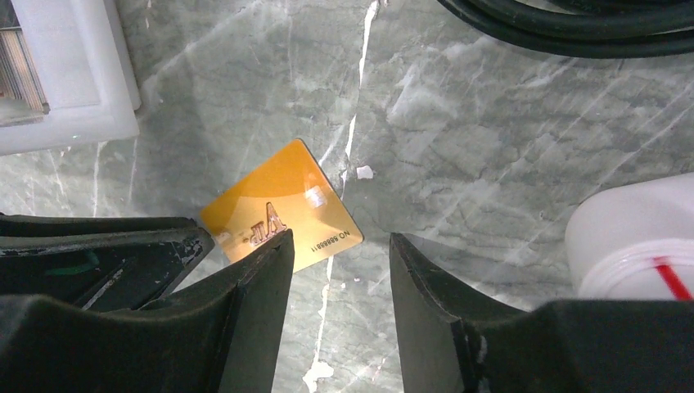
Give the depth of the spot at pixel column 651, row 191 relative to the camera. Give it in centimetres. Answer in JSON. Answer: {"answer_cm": 9}
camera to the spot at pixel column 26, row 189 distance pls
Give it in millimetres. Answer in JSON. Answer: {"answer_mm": 272}
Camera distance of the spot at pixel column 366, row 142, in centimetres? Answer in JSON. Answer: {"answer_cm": 14}
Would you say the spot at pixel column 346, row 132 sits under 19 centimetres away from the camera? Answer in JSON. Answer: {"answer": true}
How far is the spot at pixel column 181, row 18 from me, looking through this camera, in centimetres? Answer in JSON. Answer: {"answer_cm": 16}
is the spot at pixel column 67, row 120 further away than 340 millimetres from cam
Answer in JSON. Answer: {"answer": false}
